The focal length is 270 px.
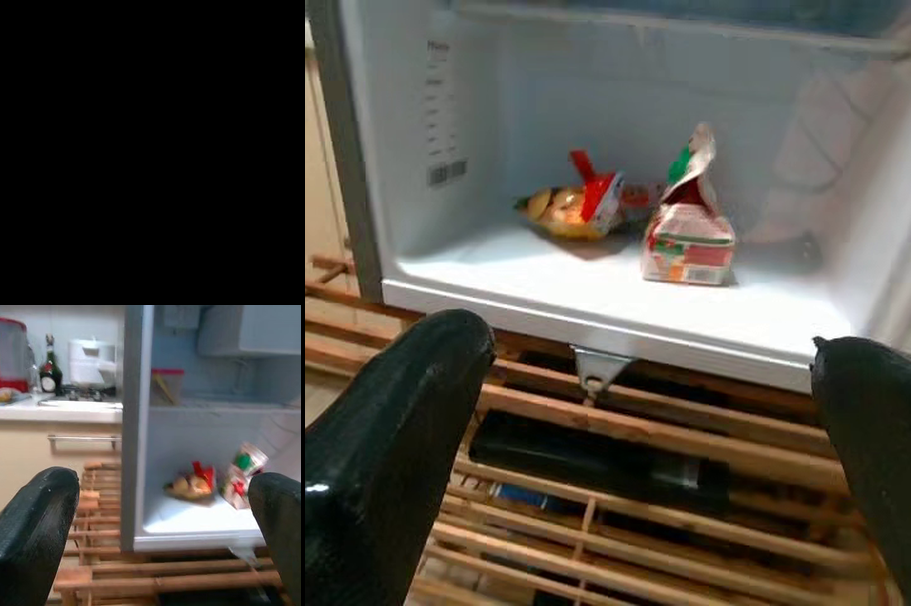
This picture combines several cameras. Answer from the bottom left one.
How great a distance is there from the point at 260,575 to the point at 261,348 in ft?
1.20

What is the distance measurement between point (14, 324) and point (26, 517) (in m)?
1.15

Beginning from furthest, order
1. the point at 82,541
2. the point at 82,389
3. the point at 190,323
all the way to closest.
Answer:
1. the point at 82,389
2. the point at 190,323
3. the point at 82,541

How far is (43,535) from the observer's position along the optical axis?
68 millimetres

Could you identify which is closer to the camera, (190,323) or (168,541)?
(168,541)

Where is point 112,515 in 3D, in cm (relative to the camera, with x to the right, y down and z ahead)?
(-8.0, 12.6, 56.9)

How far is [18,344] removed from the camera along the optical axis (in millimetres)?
1017

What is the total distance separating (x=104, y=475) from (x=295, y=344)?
54.0cm

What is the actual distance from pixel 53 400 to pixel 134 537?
0.57 m

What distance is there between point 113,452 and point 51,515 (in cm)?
76.7

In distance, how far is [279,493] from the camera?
82 mm

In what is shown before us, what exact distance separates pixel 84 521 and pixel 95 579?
14.7 cm

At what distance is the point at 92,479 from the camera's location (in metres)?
0.71

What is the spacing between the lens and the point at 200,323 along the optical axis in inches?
24.94

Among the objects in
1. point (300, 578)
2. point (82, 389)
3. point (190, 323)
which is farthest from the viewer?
point (82, 389)

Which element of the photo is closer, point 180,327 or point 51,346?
point 180,327

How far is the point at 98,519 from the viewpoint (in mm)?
522

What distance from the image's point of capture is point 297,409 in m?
0.53

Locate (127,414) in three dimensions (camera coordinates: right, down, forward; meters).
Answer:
(-0.031, -0.055, 0.366)

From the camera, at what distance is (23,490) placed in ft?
0.24

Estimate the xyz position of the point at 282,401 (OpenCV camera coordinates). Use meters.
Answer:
(0.291, -0.120, 0.598)

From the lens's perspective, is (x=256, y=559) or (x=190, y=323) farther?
(x=190, y=323)

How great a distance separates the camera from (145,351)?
1.115ft
